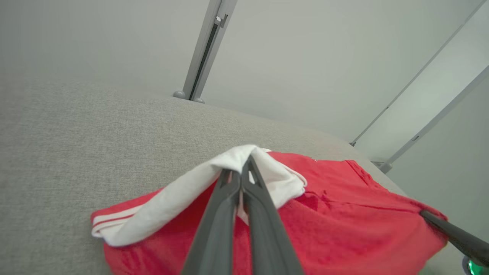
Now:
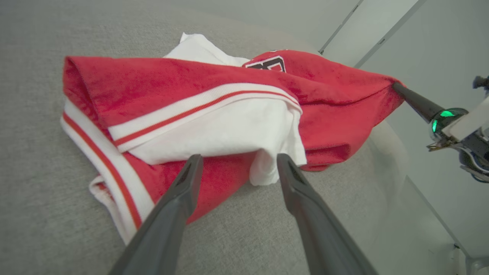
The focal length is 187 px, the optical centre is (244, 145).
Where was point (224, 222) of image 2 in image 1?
out of view
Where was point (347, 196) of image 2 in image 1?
out of view
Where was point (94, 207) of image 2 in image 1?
out of view
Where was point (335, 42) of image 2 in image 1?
[366, 134]
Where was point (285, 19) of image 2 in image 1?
[319, 116]
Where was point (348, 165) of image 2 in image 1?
out of view
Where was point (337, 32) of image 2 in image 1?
[367, 126]
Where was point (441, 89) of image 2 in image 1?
out of view
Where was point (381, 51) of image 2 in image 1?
[415, 146]
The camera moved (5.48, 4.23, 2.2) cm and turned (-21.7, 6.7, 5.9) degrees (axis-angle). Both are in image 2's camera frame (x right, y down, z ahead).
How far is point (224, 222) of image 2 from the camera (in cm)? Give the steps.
Match in image 1: out of view, so can't triangulate
Estimated depth ≈ 14.3 cm
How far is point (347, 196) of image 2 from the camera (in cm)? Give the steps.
Match in image 1: out of view, so can't triangulate
Estimated depth ≈ 23.5 cm
